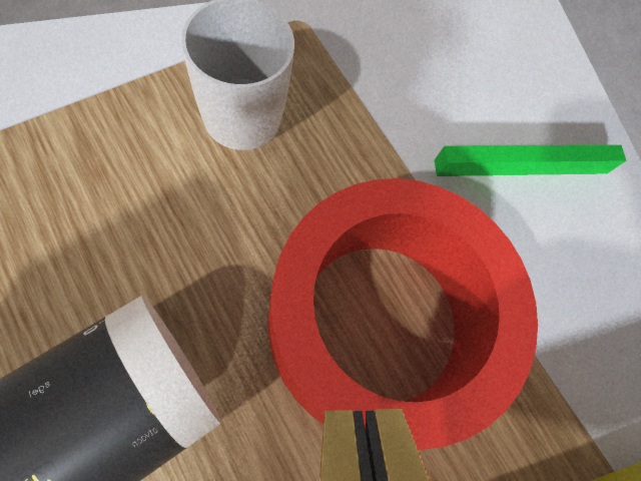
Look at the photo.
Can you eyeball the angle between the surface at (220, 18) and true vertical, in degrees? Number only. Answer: 1
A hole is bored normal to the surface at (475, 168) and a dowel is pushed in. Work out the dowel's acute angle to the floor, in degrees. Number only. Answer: 0
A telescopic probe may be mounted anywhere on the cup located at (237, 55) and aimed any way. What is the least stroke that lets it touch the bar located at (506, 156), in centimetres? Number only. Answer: 9
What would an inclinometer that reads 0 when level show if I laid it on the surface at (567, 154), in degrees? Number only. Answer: 0
